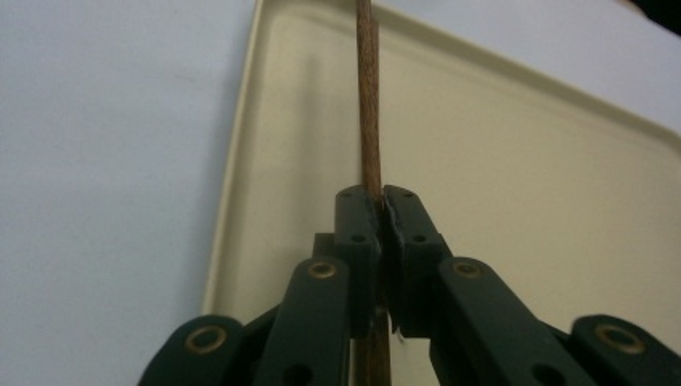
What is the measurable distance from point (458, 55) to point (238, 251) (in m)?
0.187

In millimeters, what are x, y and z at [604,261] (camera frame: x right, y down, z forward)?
(157, 40, 206)

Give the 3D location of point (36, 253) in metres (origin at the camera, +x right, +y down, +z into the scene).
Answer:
(-0.089, 0.018, 0.101)

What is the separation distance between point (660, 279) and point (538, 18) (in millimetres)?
243

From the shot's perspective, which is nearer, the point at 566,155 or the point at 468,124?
the point at 468,124

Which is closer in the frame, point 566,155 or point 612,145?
point 566,155

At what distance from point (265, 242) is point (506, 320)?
8.7 centimetres

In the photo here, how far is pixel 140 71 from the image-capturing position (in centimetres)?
13.8

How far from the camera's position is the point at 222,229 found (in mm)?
115

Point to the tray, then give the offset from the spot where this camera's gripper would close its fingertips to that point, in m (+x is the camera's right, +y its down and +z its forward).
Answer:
(521, 200), offset (0.093, -0.003, 0.083)

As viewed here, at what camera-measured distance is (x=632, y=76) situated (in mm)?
358

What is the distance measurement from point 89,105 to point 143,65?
1.08 inches

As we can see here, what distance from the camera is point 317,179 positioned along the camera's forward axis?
0.146 meters

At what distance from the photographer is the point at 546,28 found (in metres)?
0.324

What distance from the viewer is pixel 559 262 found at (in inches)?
7.43

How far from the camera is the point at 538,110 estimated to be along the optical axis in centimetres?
24.5

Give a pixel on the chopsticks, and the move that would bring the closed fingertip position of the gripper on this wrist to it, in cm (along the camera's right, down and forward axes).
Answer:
(368, 97), offset (0.1, -4.2, 1.4)

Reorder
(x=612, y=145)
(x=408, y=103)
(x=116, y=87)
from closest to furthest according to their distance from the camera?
(x=116, y=87)
(x=408, y=103)
(x=612, y=145)

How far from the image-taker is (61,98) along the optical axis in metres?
0.122
